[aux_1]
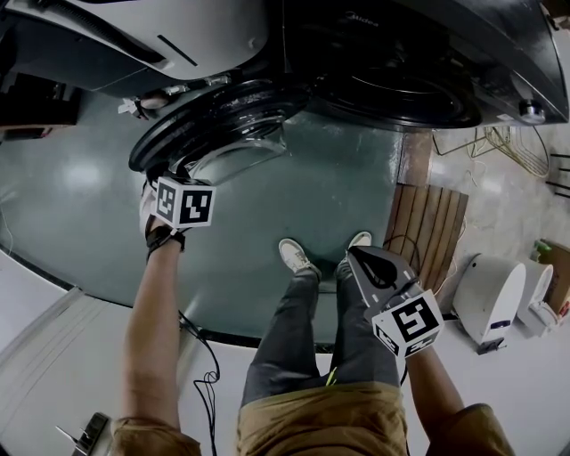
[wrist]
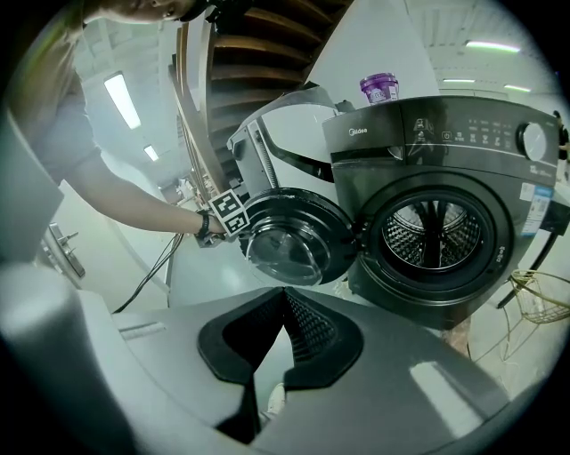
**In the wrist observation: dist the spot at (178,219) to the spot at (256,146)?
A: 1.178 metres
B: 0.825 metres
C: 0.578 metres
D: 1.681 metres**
C

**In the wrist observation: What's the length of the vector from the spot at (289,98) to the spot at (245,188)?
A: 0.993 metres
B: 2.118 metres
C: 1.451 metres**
C

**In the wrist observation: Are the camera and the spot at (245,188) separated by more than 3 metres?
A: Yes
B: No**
B

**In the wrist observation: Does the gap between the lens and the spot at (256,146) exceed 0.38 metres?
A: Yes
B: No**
A

